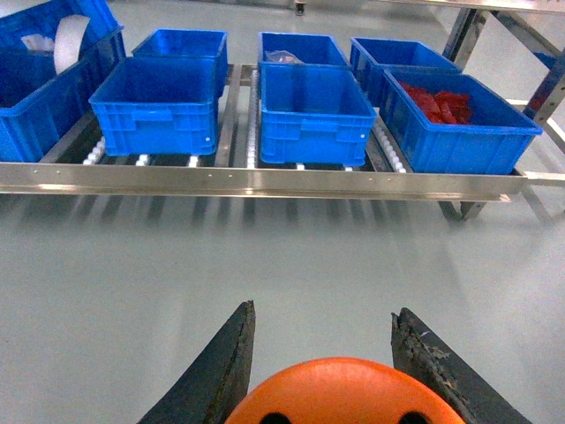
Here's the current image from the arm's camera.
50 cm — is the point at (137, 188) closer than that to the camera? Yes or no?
no
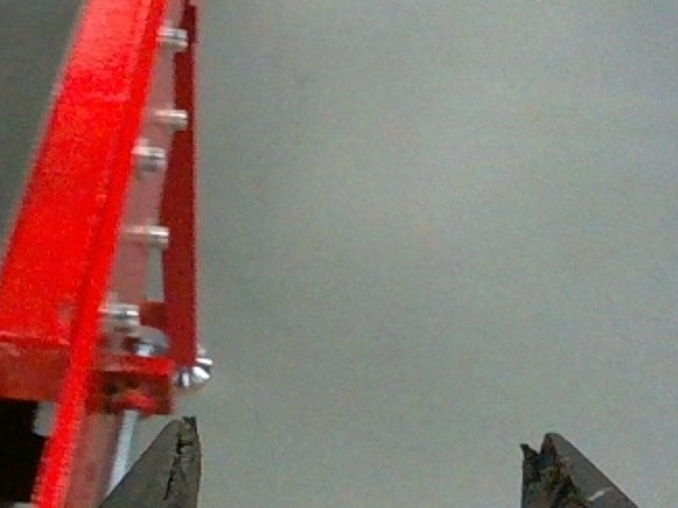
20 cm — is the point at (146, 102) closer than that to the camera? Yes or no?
no
